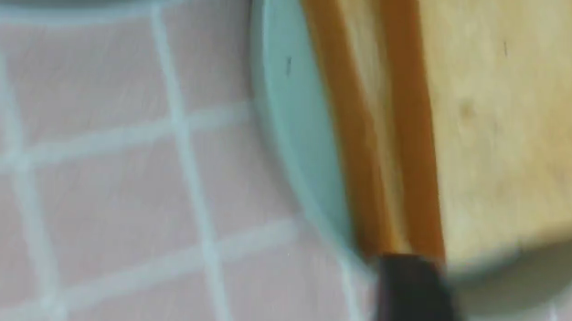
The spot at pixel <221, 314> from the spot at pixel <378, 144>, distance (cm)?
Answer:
It's about 6.8 centimeters.
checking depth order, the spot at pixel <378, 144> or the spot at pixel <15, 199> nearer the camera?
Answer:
The nearer one is the spot at pixel <15, 199>.
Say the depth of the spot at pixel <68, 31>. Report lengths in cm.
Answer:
Roughly 21.2 centimeters from the viewpoint.
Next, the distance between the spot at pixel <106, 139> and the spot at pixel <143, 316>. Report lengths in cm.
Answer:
It's about 4.9 centimeters.
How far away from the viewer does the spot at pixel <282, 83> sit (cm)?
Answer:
25.0 centimeters, roughly.
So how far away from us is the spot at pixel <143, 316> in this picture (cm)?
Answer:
Looks like 22.4 centimeters.
